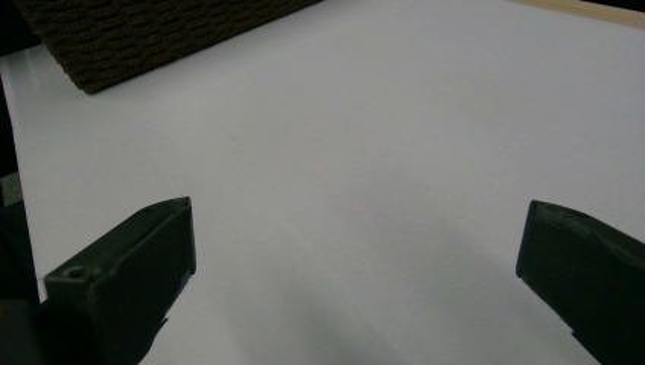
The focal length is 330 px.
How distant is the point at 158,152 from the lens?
263 mm

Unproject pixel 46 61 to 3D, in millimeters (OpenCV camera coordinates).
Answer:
(-346, -152, 412)

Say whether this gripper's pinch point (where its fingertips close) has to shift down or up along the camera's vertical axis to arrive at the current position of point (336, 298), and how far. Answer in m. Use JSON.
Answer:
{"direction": "down", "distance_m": 0.052}

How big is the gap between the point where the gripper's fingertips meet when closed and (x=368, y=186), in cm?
10.2

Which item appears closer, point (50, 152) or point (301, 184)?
point (301, 184)

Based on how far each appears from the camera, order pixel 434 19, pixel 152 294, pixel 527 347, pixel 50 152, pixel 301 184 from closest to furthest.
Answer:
pixel 152 294, pixel 527 347, pixel 301 184, pixel 50 152, pixel 434 19

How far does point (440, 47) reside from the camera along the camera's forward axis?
32.0 cm

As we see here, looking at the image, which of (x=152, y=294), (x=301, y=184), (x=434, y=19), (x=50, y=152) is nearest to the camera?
(x=152, y=294)

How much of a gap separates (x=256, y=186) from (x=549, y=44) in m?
0.294

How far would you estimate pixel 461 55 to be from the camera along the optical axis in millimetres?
307

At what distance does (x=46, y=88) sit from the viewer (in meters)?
0.362

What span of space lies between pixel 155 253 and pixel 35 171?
0.917ft

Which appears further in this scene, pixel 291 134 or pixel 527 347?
pixel 291 134

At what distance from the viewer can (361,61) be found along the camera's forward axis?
0.320 meters

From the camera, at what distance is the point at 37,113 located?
1.080 feet

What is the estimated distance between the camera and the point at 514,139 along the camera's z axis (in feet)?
0.738

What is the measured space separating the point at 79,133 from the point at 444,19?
38.6 cm

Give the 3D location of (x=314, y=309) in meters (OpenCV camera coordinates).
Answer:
(-0.004, 0.063, 0.163)

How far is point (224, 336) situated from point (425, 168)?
0.154 meters

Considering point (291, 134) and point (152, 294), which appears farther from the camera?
point (291, 134)

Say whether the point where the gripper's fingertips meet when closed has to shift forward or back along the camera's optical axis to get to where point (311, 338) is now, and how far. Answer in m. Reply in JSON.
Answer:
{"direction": "forward", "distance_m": 0.042}

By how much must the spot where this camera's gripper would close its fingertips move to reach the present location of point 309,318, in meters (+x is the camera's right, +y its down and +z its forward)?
(-0.015, 0.060, 0.048)

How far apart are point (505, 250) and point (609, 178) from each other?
0.280ft

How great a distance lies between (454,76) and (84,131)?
33.2 cm

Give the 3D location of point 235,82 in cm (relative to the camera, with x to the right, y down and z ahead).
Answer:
(-8.5, -9.7, 32.3)

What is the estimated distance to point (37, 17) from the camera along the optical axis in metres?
0.278

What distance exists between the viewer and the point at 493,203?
0.192m
